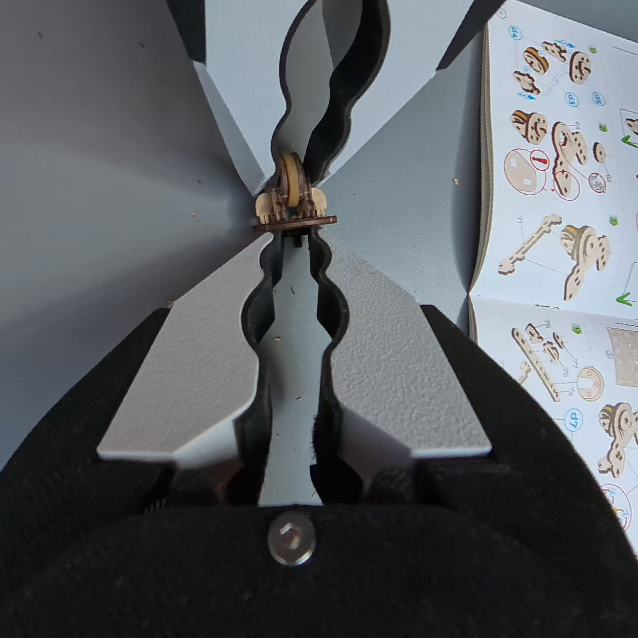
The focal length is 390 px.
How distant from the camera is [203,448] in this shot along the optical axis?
69 millimetres

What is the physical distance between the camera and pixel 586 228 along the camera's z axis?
18.3 centimetres

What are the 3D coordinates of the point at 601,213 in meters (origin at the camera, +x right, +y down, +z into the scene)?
(0.130, -0.051, 0.186)

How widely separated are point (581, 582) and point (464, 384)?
0.031 metres

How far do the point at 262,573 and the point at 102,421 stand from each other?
0.126ft

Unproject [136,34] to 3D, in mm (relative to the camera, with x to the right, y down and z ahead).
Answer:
(-72, -111, 135)

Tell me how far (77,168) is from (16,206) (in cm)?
2.4

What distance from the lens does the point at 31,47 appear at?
0.125 meters

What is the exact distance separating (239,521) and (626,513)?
0.704 feet

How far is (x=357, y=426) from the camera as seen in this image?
0.072m

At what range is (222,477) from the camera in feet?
0.256

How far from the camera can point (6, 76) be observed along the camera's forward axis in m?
0.124

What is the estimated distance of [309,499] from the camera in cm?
16.1

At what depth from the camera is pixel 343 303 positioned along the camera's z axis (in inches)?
3.82

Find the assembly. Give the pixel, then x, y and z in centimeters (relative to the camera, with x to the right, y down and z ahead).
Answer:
(294,200), at (-1.0, -4.4, 13.8)
